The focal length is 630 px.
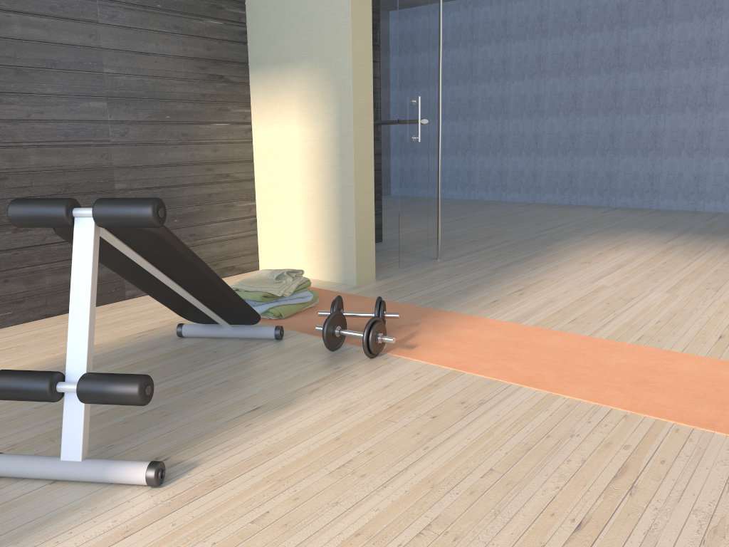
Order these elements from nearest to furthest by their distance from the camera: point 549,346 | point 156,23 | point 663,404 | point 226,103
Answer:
point 663,404
point 549,346
point 156,23
point 226,103

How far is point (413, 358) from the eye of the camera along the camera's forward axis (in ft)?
8.58

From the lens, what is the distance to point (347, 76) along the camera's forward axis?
3.69 meters

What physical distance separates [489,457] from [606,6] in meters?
7.40

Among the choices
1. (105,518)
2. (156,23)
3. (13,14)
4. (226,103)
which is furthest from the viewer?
(226,103)

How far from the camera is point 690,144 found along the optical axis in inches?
289

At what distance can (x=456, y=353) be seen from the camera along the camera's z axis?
2.67 meters

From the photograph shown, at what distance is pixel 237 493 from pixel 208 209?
269cm

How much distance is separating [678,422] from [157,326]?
91.7 inches

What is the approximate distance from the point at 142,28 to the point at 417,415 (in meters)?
2.76

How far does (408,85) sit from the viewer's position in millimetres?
4169

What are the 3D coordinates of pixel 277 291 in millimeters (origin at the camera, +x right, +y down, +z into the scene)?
(-443, 92, 3208)

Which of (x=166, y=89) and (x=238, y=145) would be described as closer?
(x=166, y=89)

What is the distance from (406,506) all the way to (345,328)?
4.20ft

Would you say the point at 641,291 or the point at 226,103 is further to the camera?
the point at 226,103

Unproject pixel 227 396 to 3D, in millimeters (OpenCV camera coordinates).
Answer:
(-492, 441, 2267)

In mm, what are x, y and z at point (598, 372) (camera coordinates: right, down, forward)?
(898, 381, 2424)

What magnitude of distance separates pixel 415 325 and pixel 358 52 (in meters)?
1.68

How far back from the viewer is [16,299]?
10.5 feet

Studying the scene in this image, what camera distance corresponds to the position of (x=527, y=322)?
122 inches

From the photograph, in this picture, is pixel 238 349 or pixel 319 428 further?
pixel 238 349

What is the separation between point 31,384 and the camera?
1.67m

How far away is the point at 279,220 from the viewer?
4.26 m
